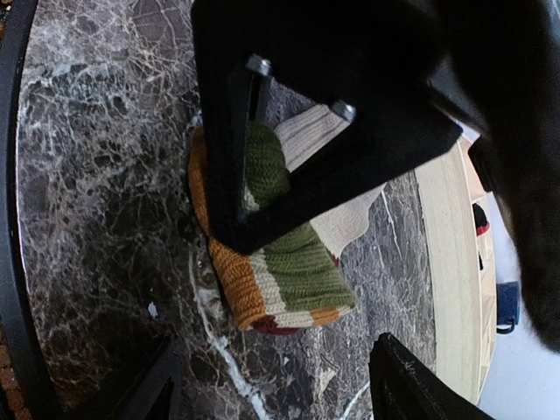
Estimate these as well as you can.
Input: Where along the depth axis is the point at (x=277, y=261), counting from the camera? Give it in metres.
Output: 0.104 m
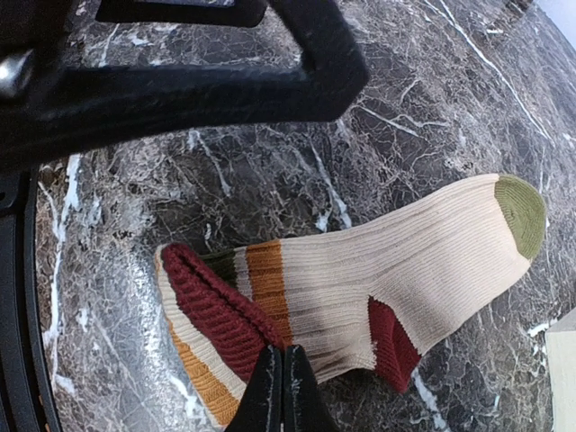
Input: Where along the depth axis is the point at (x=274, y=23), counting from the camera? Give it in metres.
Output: 0.217 m
